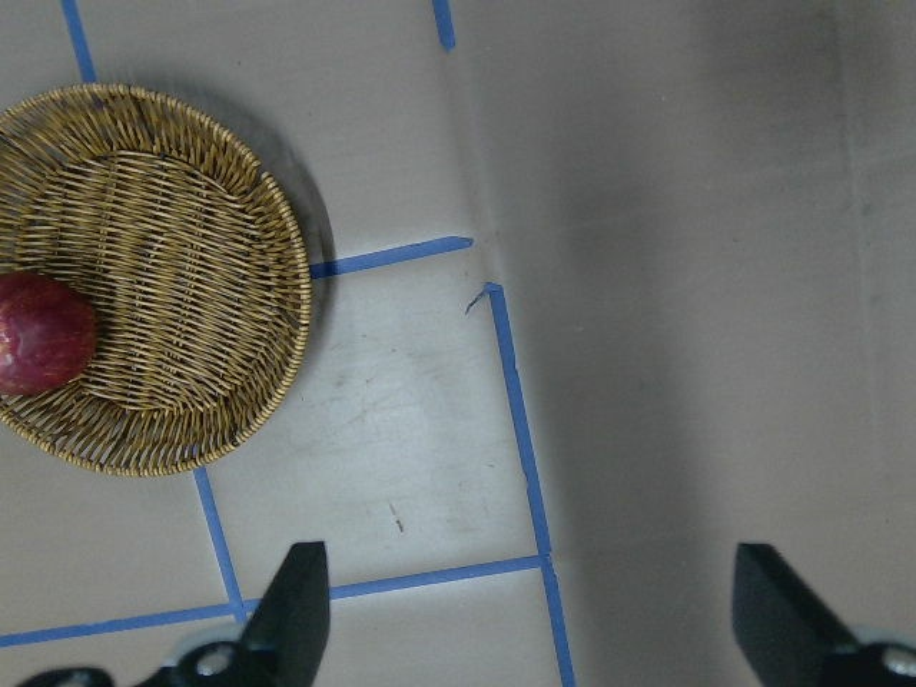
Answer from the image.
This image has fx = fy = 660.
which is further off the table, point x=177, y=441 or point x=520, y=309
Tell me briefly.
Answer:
It's point x=177, y=441.
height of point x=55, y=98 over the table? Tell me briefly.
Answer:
Its height is 3.7 cm.
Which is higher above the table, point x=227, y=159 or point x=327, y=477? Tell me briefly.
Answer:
Point x=227, y=159 is higher.
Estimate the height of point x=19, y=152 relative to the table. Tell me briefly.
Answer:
It's 2.3 cm up.
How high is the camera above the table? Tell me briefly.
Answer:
The camera is at 44.5 cm.
